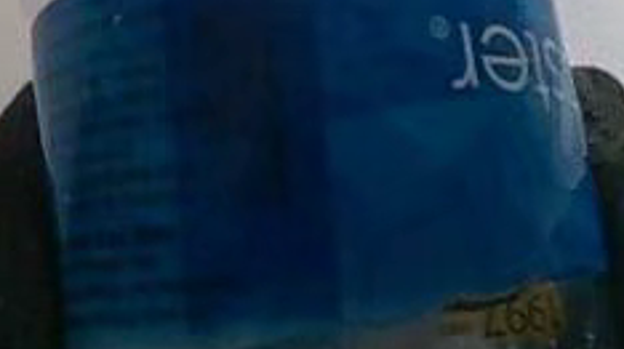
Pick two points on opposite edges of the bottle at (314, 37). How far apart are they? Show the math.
Real size ≈ 3.9 cm
Endpoints: (35, 61), (553, 17)
Size in the image = sqrt((553 - 35)^2 + (61 - 17)^2) = 520 px
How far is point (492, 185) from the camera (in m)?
0.07
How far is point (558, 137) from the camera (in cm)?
7.5
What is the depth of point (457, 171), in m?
0.07
